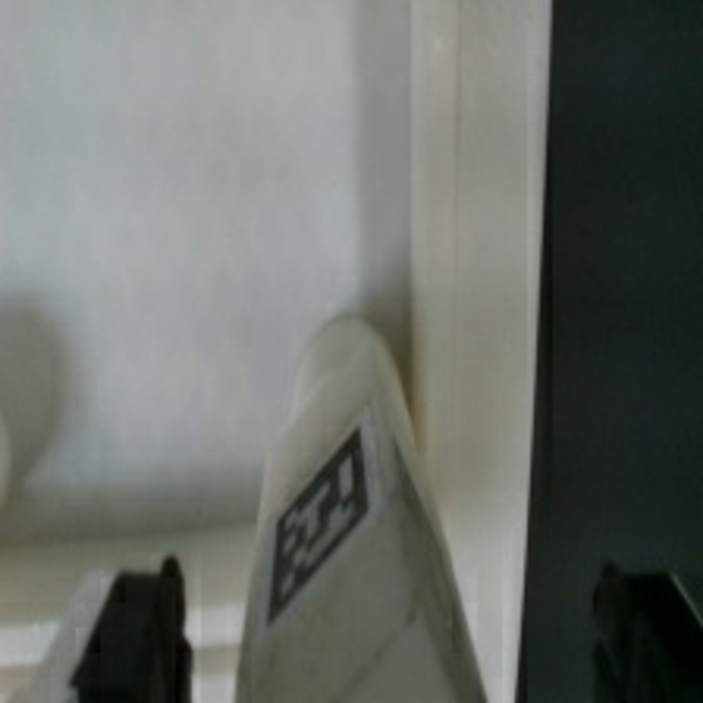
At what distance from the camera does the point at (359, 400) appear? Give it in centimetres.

Approx. 9.4 cm.

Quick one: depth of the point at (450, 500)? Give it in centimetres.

Approx. 12.8 cm.

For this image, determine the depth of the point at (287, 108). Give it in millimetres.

Approx. 133 mm.

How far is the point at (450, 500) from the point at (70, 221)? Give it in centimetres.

Approx. 10.9 cm.

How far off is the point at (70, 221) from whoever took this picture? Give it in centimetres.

Approx. 13.4 cm.

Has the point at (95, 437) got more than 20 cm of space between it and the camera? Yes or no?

No.

